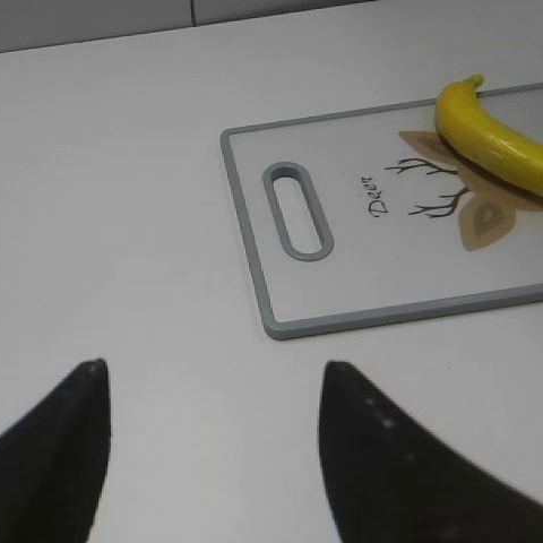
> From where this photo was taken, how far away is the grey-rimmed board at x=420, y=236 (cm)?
42.3
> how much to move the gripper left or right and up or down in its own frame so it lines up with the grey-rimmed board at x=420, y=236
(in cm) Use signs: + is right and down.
+16.0, +6.3
